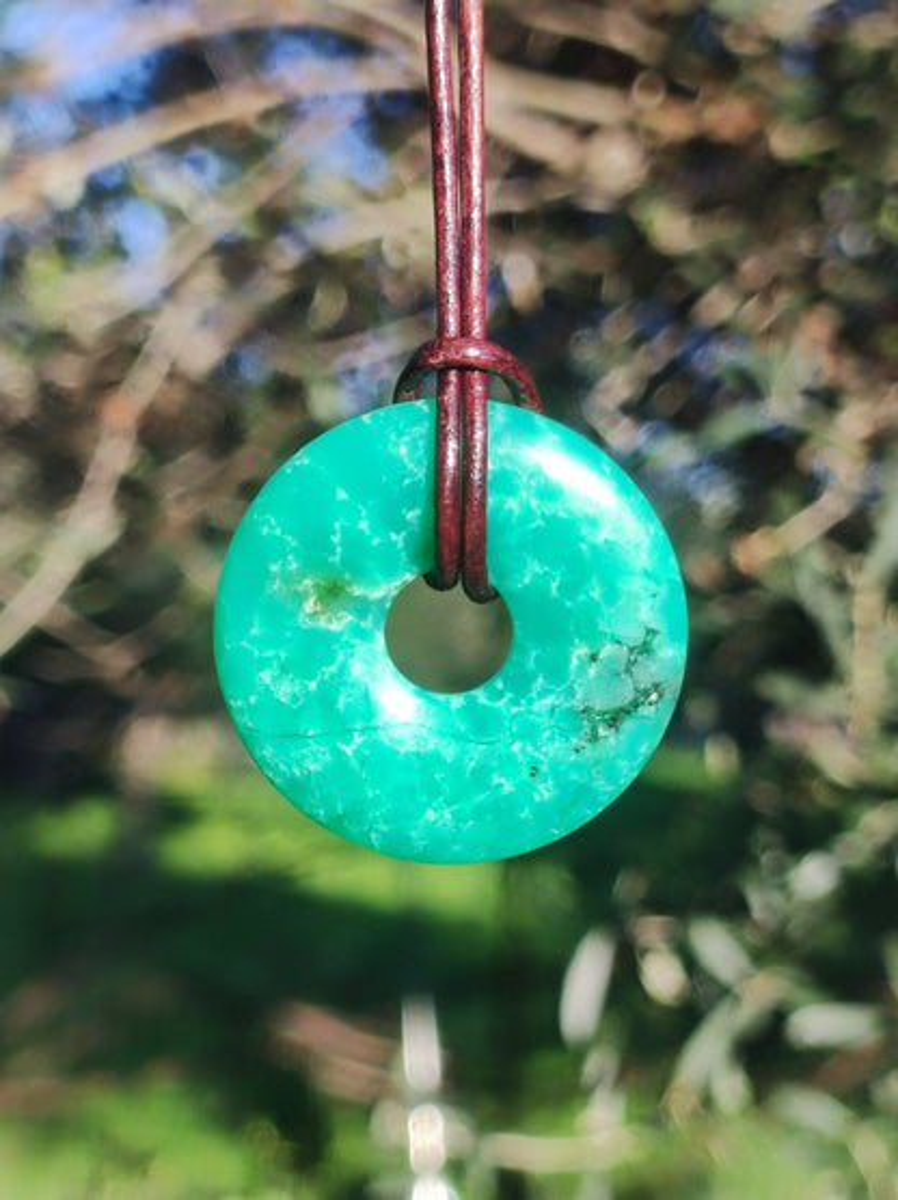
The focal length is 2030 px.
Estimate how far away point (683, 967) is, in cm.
22.7
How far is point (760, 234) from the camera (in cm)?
22.1
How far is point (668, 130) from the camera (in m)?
0.222
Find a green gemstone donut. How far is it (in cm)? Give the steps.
Position in the image: (484, 730)
Opposite edges: (216, 622), (683, 657)
Size in the image = sqrt((683 - 216)^2 + (657 - 622)^2) = 468 px
Actual size ≈ 3.5 cm
Distance from the camera = focal length * actual size / size in the image = 2030 * 3.5 / 468 = 15.2 cm
